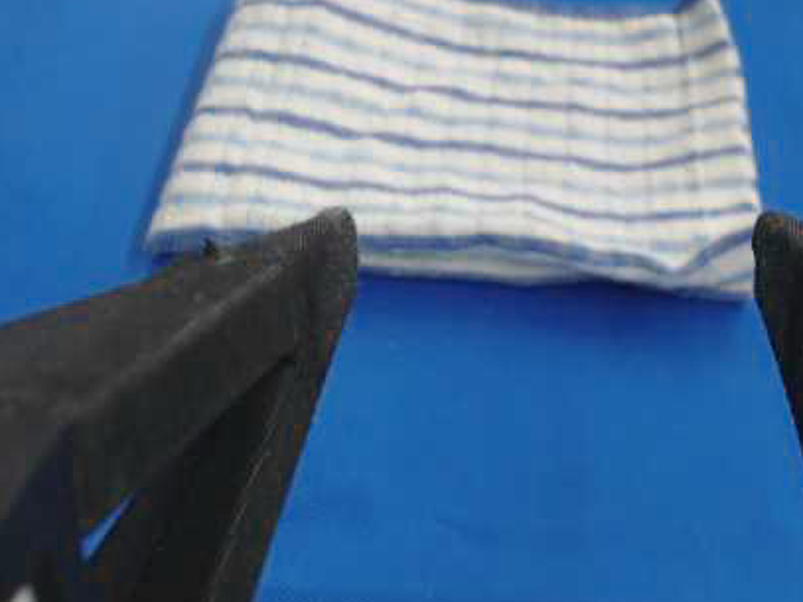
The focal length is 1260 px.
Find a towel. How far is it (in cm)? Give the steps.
Pixel: (468, 117)
Endpoints: (194, 100), (752, 148)
Span in pixels = sqrt((752 - 194)**2 + (148 - 100)**2) = 560 px
Real span ~ 18.4 cm
Depth = focal length * real span / span in pixels = 1260 * 18.4 / 560 = 41.4 cm
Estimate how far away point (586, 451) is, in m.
0.344
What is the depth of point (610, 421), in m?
0.352
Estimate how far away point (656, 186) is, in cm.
41.0
